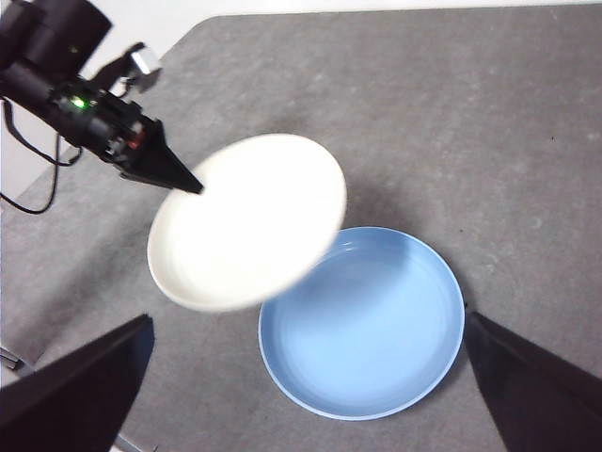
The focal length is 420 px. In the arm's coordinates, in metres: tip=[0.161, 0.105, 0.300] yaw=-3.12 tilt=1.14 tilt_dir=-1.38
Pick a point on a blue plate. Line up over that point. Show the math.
Blue plate: pixel (362, 325)
Spot straight below the gripper: below the image
Offset right in the image ≈ -0.037 m
Offset up in the image ≈ 0.150 m
Image right, in the arm's axes = (cos(yaw), sin(yaw)) = (cos(-3.12), sin(-3.12)) = (-1.000, -0.022)
Image up, in the arm's axes = (-sin(yaw), cos(yaw)) = (0.022, -1.000)
Move = offset right * image right + offset up * image up = -0.037 * (-1.000, -0.022) + 0.150 * (0.022, -1.000) = (0.040, -0.149) m
Target = tip + move = (0.161, 0.105) + (0.040, -0.149) = (0.201, -0.044) m
Length of the move = sqrt(0.040^2 + (-0.149)^2) = 0.154 m
Lined up already (within 0.02 m)? 0.154 >= 0.02, so no
